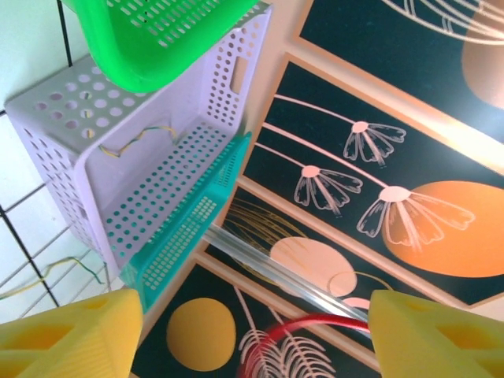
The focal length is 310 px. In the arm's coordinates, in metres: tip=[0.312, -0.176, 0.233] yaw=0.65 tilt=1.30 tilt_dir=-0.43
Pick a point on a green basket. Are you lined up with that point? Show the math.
Green basket: pixel (144, 42)
Spot straight below the gripper: left of the picture
Error right in the picture ≈ 0.091 m
Error up in the picture ≈ -0.115 m
Picture right, in the arm's axes = (cos(yaw), sin(yaw)) = (cos(0.65), sin(0.65)) = (0.796, 0.605)
Picture up, in the arm's axes = (-sin(yaw), cos(yaw)) = (-0.605, 0.796)
Move = error right × picture right + error up × picture up = 0.091 × (0.796, 0.605) + (-0.115) × (-0.605, 0.796) = (0.142, -0.036) m
Target = tip + move = (0.312, -0.176) + (0.142, -0.036) = (0.454, -0.212) m
Length of the move = √(0.142² + (-0.036)²) = 0.146 m
Lined up (within 0.02 m)? 0.146 ≥ 0.02, so no
